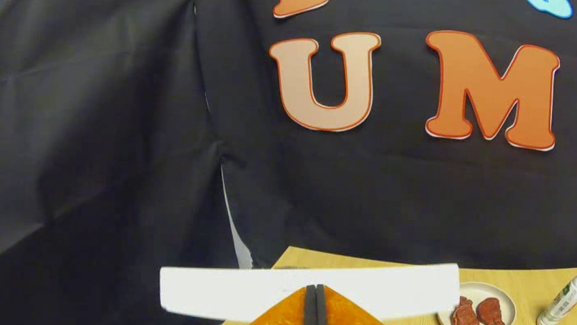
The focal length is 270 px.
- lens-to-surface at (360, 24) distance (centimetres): 59.9
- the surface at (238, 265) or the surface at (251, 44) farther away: surface at (238, 265)
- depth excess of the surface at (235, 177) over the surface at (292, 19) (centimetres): 32.5
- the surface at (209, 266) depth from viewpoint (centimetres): 94.3
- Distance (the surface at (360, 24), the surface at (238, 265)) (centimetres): 126.6
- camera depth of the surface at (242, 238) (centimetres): 111.9
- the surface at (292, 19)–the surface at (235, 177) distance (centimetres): 69.4
